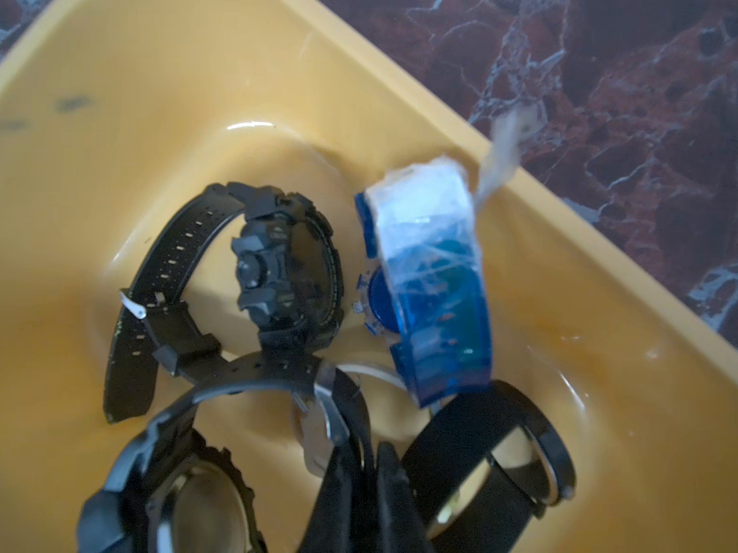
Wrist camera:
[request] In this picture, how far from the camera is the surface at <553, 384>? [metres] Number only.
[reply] 0.132
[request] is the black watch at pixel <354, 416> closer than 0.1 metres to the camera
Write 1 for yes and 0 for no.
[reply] 1
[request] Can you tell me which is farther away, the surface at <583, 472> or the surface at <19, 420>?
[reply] surface at <583, 472>
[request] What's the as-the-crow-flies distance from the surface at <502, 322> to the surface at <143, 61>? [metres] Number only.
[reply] 0.162
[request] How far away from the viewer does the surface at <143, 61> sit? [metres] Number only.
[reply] 0.104
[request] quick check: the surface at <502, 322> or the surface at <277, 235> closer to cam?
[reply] surface at <277, 235>
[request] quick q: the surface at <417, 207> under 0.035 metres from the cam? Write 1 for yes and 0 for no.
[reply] 0
